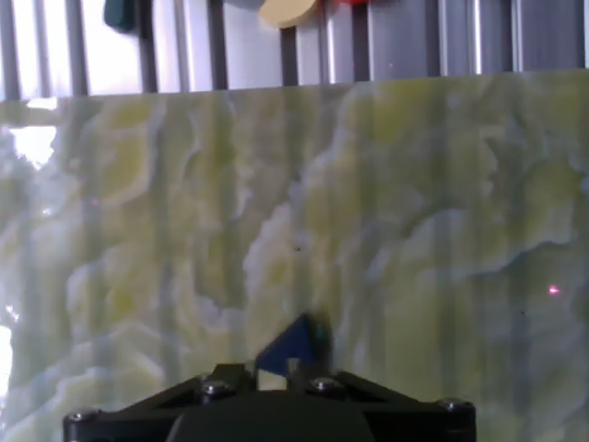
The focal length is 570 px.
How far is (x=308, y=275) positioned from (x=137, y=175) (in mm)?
114

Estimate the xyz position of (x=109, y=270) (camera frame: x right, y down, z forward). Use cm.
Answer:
(-10.8, 2.9, 33.1)

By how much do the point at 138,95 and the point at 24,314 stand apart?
14.5 centimetres

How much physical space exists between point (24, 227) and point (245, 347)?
0.479 ft

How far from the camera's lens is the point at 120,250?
0.33 m

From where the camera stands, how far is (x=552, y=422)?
13.04 inches

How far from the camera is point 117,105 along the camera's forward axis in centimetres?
32.3

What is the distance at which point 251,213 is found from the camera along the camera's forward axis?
0.33 meters

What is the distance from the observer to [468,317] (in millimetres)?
328

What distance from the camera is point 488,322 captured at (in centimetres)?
32.8

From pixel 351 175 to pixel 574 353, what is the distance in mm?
160

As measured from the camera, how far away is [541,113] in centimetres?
31.7

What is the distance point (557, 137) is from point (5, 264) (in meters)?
0.32

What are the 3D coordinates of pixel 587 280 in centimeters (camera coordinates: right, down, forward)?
(16.2, 3.3, 32.4)

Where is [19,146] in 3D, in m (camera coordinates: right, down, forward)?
(-0.158, -0.043, 0.326)

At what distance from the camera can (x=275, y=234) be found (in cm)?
32.7

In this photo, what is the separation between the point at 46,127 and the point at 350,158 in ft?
0.57

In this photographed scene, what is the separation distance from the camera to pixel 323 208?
0.33m
